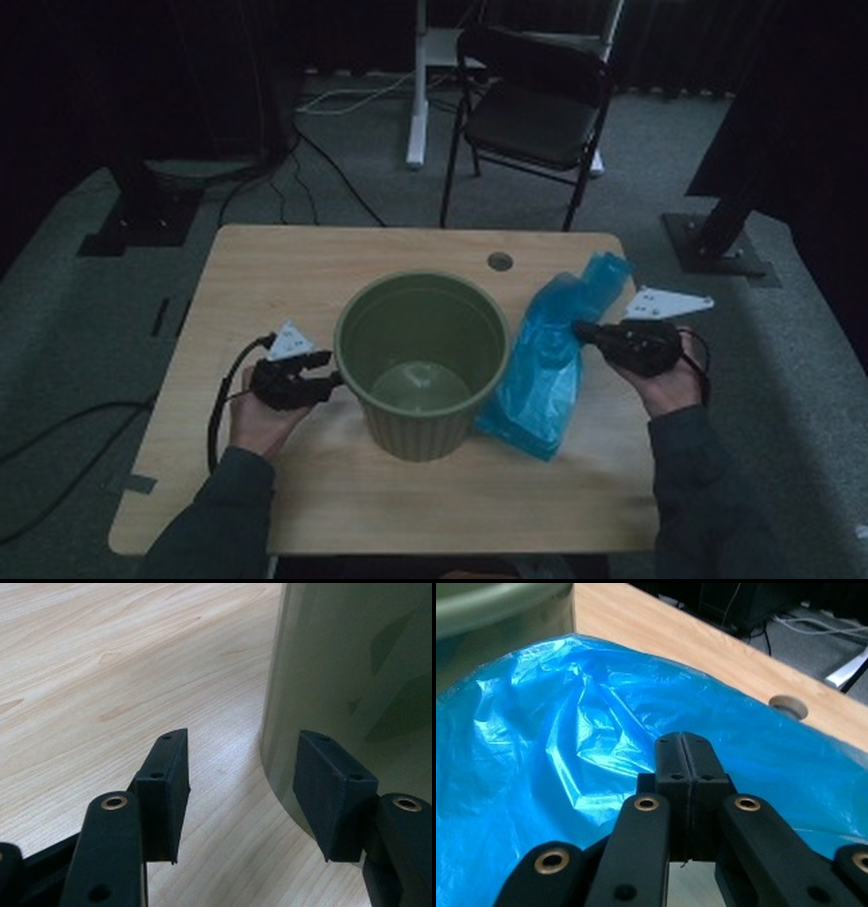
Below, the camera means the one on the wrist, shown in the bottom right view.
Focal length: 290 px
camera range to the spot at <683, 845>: 8 cm
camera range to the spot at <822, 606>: 189 cm
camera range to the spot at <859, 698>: 137 cm
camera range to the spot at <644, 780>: 9 cm
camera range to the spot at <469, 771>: 14 cm
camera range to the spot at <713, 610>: 163 cm
